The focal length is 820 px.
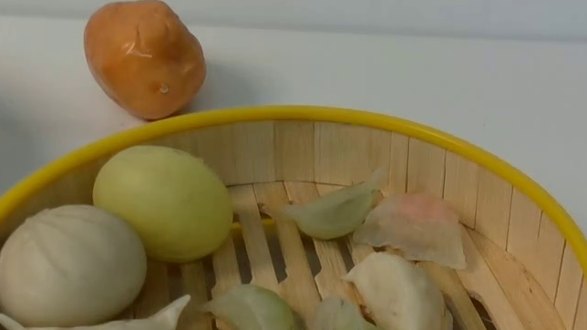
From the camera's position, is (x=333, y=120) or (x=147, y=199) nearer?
(x=147, y=199)

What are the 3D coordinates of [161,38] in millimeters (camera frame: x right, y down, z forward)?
(-70, -67, 451)

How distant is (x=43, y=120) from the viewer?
491mm

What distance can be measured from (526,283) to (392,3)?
30.2 cm

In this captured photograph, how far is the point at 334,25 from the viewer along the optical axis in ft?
1.931

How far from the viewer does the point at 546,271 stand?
12.07 inches

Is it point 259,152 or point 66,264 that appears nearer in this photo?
point 66,264

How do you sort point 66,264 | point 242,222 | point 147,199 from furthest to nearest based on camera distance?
point 242,222 > point 147,199 > point 66,264

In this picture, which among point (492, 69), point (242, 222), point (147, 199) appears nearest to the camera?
point (147, 199)

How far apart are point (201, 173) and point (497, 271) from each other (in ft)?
0.404

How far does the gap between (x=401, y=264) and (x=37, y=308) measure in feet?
0.405

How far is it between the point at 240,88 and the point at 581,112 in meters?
0.206

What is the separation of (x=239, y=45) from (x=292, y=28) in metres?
0.046

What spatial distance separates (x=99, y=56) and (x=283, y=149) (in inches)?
5.62

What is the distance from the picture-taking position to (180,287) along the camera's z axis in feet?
1.057

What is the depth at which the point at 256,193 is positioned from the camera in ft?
1.224

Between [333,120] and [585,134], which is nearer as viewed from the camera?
[333,120]

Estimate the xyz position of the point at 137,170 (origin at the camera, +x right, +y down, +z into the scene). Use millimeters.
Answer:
(-59, 2, 320)

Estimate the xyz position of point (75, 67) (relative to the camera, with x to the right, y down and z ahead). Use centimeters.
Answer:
(-13.9, -6.2, 54.7)

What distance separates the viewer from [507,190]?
1.041ft

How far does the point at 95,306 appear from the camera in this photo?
0.284m

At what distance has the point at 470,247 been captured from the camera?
337mm

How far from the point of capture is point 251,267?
332 mm
